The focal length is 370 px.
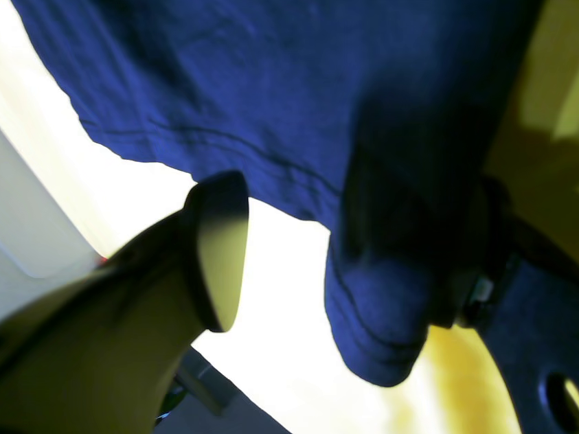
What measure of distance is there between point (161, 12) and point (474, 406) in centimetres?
22.6

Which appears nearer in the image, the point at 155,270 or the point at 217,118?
the point at 155,270

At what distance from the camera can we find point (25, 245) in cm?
74.1

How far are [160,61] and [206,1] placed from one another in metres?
0.048

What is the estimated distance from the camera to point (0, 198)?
2.243 feet

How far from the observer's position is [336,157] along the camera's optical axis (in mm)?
139

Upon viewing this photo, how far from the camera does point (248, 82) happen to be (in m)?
0.153

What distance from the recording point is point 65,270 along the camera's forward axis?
0.803 m

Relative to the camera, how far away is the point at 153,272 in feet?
0.266

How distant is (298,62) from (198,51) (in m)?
0.055

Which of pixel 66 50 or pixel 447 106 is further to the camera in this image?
pixel 66 50

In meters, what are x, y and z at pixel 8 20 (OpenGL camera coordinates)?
(-0.212, 0.149, -0.315)

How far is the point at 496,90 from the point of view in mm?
87

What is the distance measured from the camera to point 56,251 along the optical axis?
77.7 centimetres

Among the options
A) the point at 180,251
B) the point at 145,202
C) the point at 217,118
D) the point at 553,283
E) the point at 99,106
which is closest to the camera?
the point at 553,283

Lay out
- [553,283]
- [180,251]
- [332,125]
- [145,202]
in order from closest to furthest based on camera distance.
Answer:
[553,283], [180,251], [332,125], [145,202]

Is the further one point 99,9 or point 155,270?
point 99,9

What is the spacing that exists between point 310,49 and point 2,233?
0.776m

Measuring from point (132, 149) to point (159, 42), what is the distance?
11.4cm

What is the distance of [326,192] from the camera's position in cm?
15.2

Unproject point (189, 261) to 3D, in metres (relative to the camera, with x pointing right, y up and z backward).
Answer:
(-0.023, -0.010, -0.089)

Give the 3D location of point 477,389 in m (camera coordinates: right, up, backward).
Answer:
(0.087, -0.080, -0.160)

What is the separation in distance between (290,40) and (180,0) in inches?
2.12
